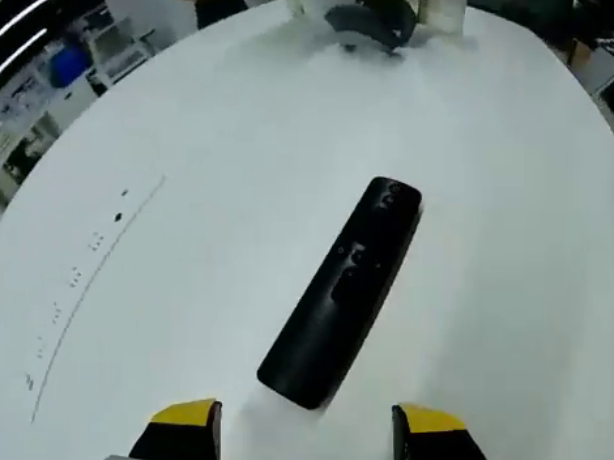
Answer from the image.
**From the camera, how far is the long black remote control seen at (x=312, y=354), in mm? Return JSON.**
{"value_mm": 135}

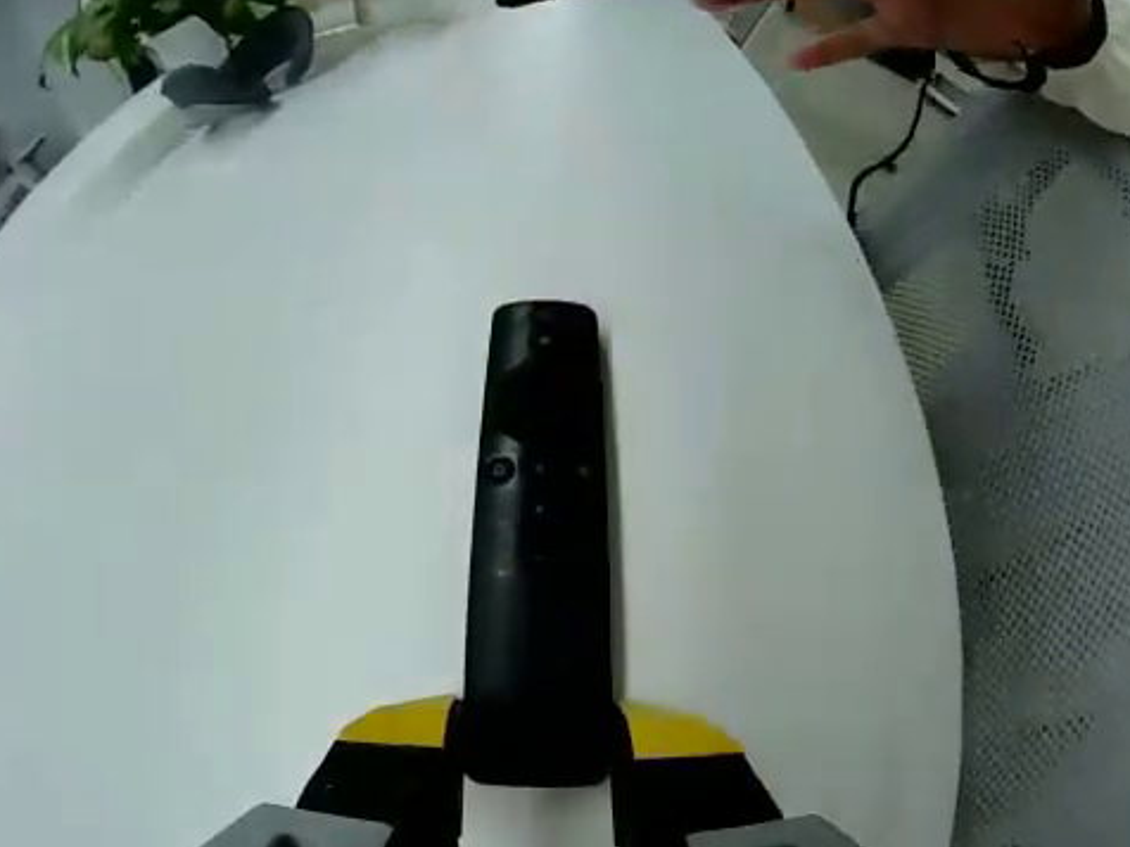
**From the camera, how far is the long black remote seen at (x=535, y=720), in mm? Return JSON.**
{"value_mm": 105}

